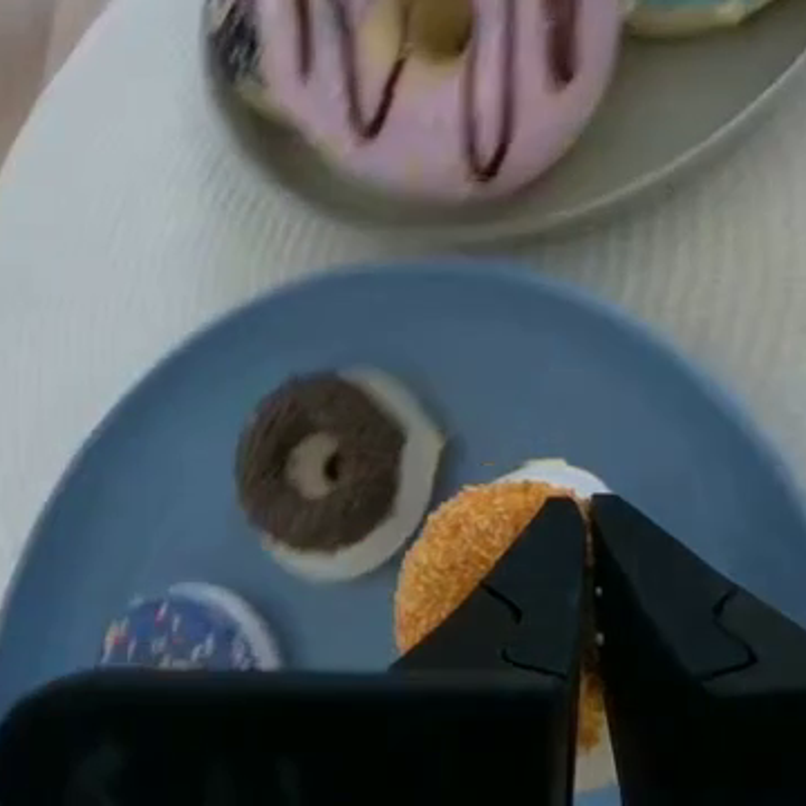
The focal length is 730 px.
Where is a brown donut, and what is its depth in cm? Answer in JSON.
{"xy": [323, 439], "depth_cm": 17.2}
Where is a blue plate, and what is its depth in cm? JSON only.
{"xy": [542, 379], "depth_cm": 16.8}
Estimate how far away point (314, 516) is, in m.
0.168
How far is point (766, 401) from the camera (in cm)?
16.3
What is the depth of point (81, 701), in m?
0.034
